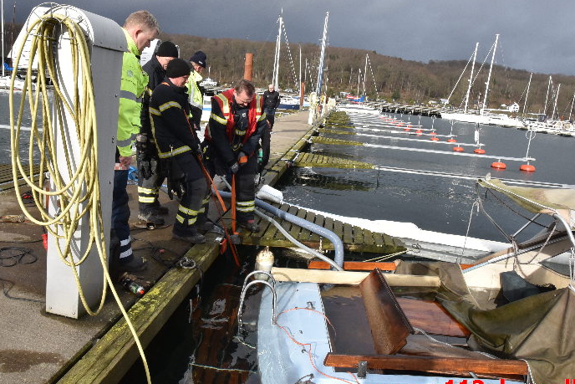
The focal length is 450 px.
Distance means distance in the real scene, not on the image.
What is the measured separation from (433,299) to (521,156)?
28.8 metres

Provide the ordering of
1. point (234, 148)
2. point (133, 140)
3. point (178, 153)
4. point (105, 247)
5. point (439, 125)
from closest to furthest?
point (105, 247) < point (133, 140) < point (178, 153) < point (234, 148) < point (439, 125)

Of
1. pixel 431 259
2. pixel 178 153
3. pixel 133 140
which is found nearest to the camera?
pixel 133 140

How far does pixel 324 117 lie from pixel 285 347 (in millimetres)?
32477

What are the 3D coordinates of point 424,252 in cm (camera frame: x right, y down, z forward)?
(228, 100, 751)

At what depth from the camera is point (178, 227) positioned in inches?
203

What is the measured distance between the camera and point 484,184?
216 inches

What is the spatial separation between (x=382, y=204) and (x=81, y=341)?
1044cm

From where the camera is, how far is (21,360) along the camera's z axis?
2666 millimetres

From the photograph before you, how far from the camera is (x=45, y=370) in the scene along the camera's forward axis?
2626 mm

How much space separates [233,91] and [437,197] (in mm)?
10286

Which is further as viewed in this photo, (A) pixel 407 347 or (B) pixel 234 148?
(B) pixel 234 148

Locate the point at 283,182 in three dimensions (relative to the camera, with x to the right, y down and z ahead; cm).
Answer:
(-12, -28, 1384)

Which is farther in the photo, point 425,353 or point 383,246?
point 383,246

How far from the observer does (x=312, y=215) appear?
7813mm

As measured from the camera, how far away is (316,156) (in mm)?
14411

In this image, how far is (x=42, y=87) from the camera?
265 centimetres

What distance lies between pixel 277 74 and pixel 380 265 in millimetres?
27767

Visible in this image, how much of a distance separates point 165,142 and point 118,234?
1.31 meters

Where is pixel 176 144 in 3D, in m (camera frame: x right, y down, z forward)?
(-1.18, -0.51, 4.77)

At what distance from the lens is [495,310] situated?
3974 millimetres

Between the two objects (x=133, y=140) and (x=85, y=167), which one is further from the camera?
(x=133, y=140)

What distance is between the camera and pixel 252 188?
614 centimetres
